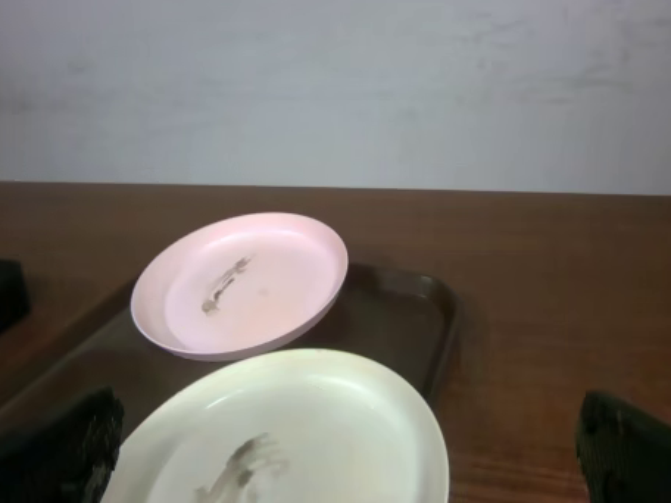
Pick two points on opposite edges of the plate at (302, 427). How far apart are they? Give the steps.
Real size ≈ 18.3 cm
Edges: (140, 425), (437, 425)
Size in pixels = 437 − 140 = 297 px
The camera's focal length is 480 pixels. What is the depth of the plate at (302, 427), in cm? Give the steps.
Distance = focal length × real size ÷ size in pixels = 480 × 18.3 ÷ 297 = 29.6 cm
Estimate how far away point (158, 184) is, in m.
0.73
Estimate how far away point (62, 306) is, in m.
0.45
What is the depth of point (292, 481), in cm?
27.4
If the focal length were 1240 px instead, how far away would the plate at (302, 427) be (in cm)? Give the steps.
Distance = focal length × real size ÷ size in pixels = 1240 × 18.3 ÷ 297 = 76.4 cm
